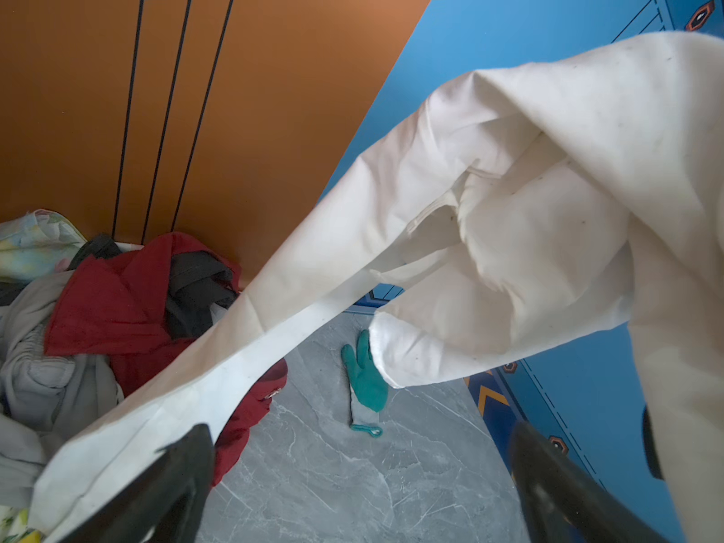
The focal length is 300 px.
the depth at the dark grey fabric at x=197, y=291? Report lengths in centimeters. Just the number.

43.5

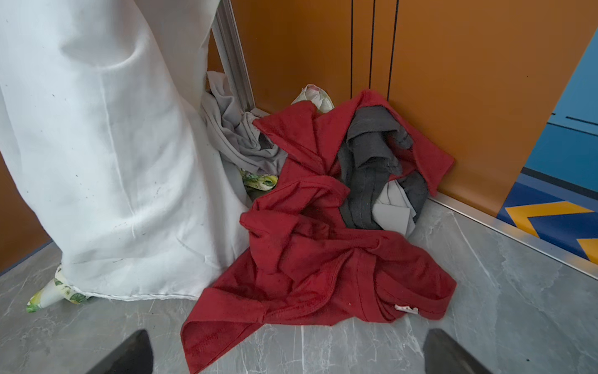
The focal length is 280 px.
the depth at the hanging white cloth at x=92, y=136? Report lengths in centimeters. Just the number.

23.1

